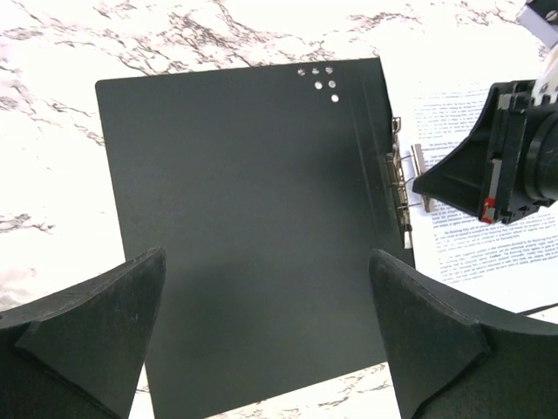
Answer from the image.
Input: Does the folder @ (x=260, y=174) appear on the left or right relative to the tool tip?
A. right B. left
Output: B
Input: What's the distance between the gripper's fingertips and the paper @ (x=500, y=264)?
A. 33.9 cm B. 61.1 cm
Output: A
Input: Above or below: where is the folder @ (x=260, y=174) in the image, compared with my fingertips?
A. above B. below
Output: A
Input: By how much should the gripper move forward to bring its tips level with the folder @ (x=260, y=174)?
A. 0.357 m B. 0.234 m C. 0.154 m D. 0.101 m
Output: C
